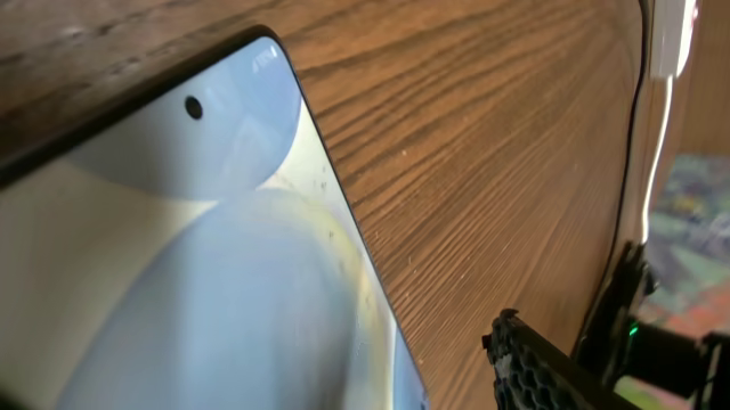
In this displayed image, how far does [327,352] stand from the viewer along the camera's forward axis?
0.104m

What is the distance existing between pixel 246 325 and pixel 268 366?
1.5cm

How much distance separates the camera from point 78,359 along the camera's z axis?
0.061 metres

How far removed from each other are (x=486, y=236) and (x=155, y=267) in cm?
15.4

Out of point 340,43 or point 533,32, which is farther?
point 533,32

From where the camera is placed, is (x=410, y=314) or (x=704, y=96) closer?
(x=410, y=314)

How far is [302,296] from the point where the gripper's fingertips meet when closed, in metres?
0.018

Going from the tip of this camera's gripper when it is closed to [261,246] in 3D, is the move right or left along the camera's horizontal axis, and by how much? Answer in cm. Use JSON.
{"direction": "left", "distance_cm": 2.2}

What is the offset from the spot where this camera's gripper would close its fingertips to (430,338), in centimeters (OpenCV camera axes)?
(3.0, 2.5, 6.9)

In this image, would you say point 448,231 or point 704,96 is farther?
point 704,96

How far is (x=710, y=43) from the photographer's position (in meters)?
0.634

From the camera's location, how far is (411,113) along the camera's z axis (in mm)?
126

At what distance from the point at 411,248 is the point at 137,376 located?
9.5 cm

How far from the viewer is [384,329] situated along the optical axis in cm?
12.6

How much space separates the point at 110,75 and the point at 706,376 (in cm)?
46.8

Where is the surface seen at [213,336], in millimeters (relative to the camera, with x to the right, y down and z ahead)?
(-32, 27, 77)

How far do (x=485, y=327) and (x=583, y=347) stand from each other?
23.7cm

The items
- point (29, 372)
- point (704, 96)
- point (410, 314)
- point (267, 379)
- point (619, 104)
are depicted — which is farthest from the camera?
point (704, 96)

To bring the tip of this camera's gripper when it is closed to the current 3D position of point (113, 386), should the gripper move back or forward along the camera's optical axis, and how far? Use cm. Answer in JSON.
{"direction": "back", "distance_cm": 3.1}

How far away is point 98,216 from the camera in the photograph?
0.061 meters

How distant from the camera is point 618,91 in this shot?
1.056 ft

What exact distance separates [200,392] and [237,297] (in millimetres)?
21

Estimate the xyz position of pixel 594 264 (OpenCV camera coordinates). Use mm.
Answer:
(233, 60, 374)

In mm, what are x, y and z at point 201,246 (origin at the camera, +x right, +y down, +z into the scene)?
(-33, 8, 73)

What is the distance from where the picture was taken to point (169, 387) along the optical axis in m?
0.072

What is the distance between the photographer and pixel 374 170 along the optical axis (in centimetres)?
11.8

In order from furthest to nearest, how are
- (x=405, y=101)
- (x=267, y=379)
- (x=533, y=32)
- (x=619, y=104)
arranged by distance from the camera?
1. (x=619, y=104)
2. (x=533, y=32)
3. (x=405, y=101)
4. (x=267, y=379)
